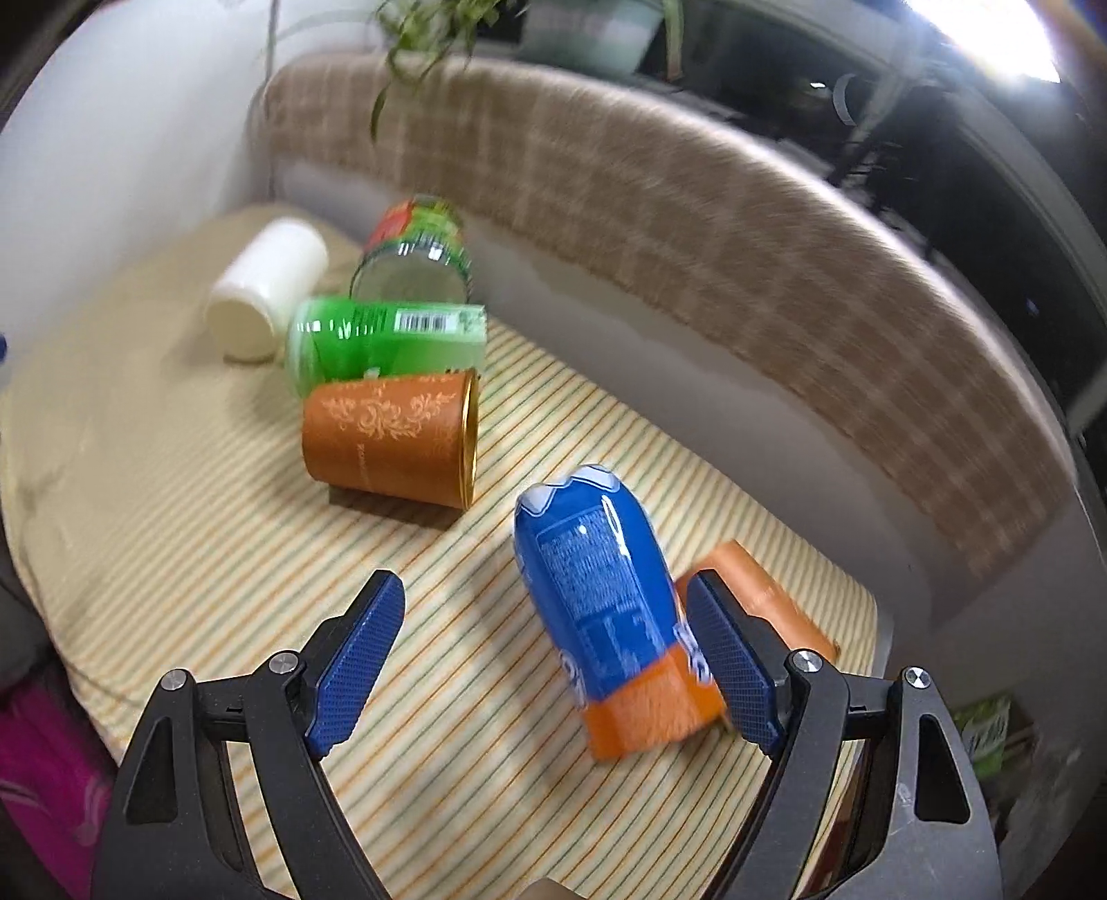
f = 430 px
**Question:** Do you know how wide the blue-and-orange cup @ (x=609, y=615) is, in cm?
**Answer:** It measures about 5.5 centimetres.

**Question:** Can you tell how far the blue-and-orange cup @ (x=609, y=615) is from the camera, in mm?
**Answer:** Approximately 155 millimetres.

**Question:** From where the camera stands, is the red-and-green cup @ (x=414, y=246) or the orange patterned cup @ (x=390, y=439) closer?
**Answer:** The orange patterned cup is nearer.

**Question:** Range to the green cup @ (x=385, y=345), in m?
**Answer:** 0.216 metres or so.

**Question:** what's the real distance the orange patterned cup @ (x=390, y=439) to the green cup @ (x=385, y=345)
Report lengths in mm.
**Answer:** I get 66 millimetres.

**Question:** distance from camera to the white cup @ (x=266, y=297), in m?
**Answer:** 0.214 metres or so.

